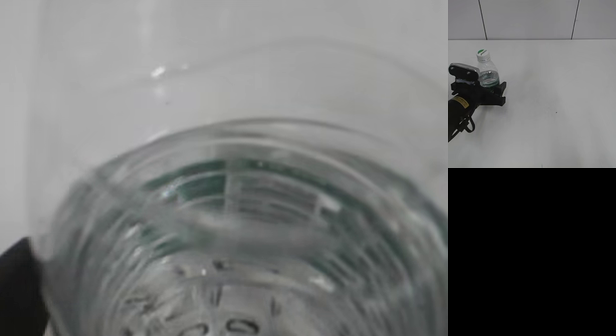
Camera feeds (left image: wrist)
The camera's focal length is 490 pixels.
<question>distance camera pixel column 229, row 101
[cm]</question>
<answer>Roughly 26 cm.</answer>
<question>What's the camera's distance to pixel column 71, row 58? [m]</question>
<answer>Roughly 0.29 m.</answer>
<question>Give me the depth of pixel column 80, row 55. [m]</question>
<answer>Roughly 0.29 m.</answer>
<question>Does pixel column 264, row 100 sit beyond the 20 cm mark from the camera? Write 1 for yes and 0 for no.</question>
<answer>1</answer>
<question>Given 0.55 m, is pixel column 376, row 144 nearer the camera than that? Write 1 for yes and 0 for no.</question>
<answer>1</answer>
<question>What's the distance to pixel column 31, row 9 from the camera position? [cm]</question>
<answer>Roughly 33 cm.</answer>
